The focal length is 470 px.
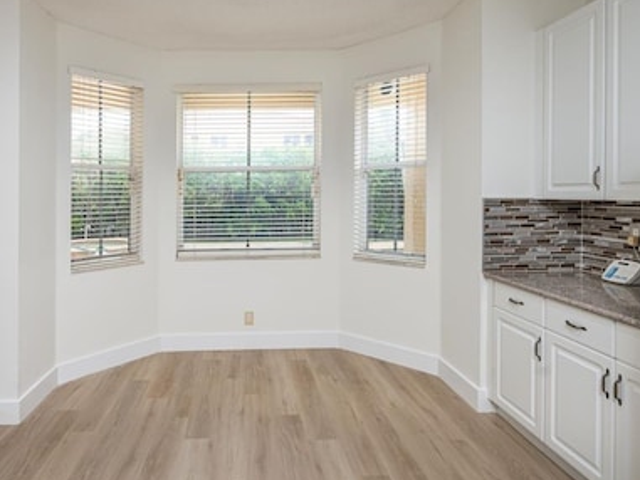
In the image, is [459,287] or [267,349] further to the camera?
[267,349]

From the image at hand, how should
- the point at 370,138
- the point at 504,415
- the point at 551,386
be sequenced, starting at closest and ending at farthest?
the point at 551,386 → the point at 504,415 → the point at 370,138

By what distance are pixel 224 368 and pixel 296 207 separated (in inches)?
59.5

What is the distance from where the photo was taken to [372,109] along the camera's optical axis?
13.2ft

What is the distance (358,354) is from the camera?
13.6 ft

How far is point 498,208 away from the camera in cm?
315

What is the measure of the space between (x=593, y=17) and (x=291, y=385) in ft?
9.40

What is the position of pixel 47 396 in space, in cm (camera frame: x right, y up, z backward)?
(-189, -108, -307)

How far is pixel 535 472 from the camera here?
101 inches

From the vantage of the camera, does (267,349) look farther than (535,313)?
Yes

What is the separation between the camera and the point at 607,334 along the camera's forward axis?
219cm

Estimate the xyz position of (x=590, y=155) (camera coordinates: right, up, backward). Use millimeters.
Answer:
(1397, 458, -2680)

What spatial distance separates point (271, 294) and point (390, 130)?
174 centimetres

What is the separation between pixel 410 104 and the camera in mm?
3800

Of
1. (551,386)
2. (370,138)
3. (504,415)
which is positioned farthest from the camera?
(370,138)

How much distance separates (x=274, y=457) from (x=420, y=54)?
2991 millimetres

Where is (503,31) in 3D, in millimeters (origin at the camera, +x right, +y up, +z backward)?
(1122, 1321, -3064)

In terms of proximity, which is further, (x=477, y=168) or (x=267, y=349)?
(x=267, y=349)

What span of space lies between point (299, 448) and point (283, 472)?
9.6 inches

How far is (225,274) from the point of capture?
13.5ft

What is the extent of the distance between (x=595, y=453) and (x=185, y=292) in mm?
2999

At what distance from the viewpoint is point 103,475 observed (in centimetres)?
225

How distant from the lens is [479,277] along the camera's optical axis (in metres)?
3.17
